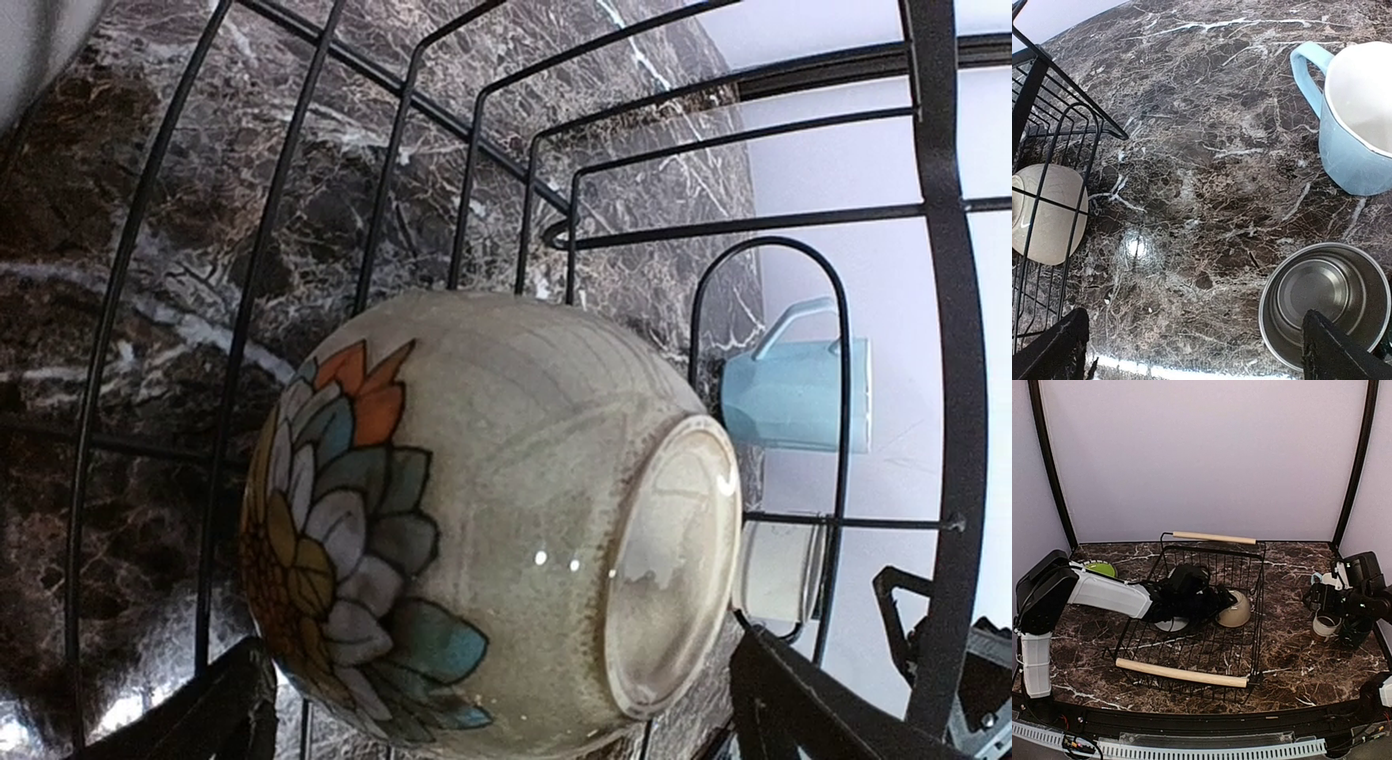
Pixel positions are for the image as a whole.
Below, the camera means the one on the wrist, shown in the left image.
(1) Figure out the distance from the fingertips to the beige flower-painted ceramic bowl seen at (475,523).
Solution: 43 mm
